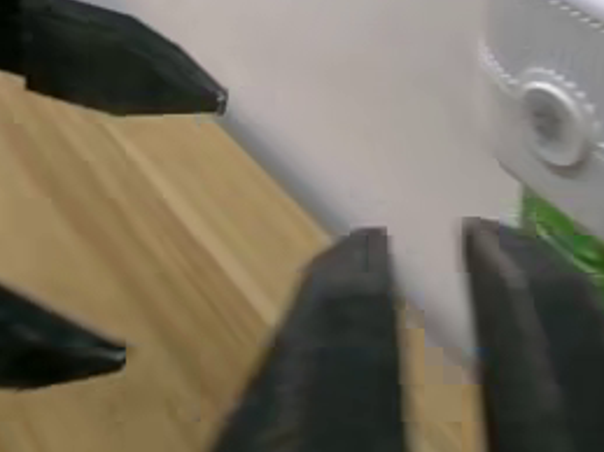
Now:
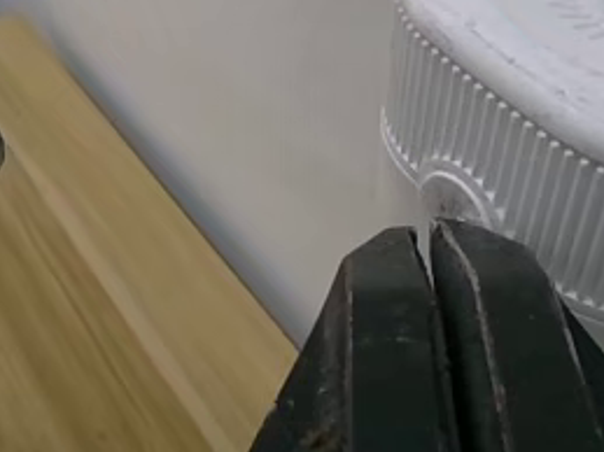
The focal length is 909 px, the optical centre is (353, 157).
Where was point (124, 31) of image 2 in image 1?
[208, 17]
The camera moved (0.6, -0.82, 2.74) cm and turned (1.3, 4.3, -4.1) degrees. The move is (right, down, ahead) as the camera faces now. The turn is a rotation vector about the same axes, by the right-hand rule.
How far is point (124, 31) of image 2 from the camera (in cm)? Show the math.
In image 1: (208, 17)
Lens distortion: small
Corrected for the turn = (208, 17) rotated by (-1.3, -4.3, 4.1) degrees = (148, 24)
Parallax in x = 148 - 124 = 24 px
Pixels from centre = 148 - 353 = -205 px
Depth = (focal length * move right - pixels from centre * move ahead) / parallax = (909 * 0.6 - (-205) * 2.74) / 24 = (545.4 - (-561.7)) / 24 = 1107.1 / 24 = 46.1 cm
